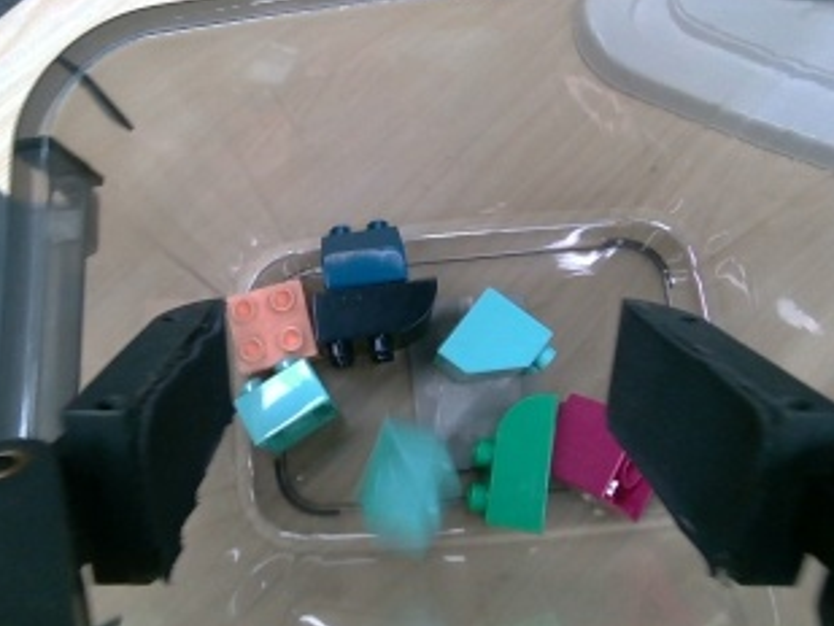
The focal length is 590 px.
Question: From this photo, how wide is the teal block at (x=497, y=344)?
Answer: About 2.9 centimeters

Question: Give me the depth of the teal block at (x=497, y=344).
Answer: About 21.1 centimeters

